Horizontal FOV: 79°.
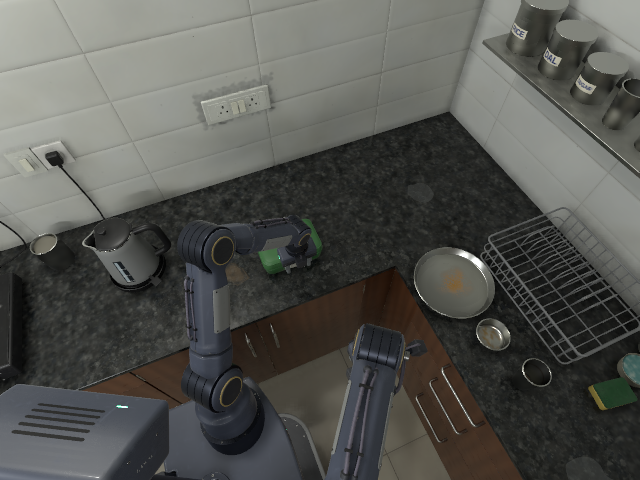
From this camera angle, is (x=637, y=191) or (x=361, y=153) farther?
(x=361, y=153)

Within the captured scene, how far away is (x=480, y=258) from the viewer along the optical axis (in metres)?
1.34

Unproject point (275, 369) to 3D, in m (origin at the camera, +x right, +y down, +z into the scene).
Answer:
(-0.214, 0.623, 1.870)

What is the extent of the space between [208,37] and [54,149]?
568 mm

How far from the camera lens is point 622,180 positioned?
1.12 meters

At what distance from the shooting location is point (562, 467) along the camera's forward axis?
1.00 meters

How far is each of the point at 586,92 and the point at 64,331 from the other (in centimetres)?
163.0

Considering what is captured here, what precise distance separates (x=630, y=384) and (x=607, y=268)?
343 mm

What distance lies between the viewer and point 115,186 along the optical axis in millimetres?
1361

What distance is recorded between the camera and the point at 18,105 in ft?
3.40

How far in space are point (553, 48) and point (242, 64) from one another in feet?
2.84

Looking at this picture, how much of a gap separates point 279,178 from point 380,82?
52.9cm

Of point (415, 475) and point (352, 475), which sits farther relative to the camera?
point (415, 475)

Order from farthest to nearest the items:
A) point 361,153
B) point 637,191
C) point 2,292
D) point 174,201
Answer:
1. point 361,153
2. point 174,201
3. point 2,292
4. point 637,191

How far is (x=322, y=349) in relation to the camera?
182.4cm

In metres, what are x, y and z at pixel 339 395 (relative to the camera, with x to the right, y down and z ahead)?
(0.095, 0.758, 1.896)

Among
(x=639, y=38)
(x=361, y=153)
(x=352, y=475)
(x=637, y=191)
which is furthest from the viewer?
(x=361, y=153)

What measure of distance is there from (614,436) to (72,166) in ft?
5.75

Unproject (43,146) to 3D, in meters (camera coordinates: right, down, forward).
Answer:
(-0.810, -0.274, 1.140)

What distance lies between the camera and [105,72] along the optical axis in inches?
41.58

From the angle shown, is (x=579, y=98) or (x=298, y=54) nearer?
(x=579, y=98)

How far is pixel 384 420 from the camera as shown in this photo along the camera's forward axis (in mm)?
548

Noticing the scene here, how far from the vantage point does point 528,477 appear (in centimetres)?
98.6
